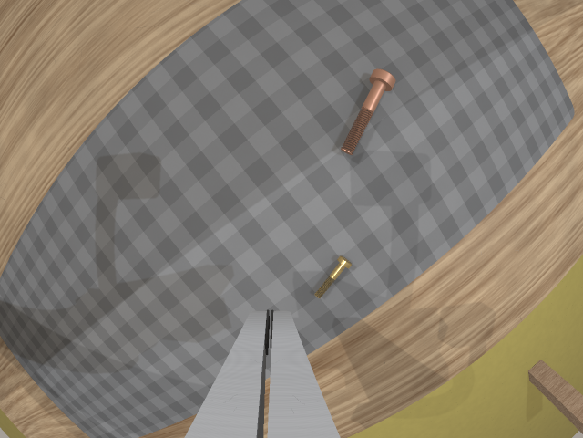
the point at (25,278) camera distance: 0.182 m
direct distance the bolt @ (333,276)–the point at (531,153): 0.187 m
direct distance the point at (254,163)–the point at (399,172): 0.090 m
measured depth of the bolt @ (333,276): 0.174 m
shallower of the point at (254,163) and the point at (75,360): the point at (254,163)
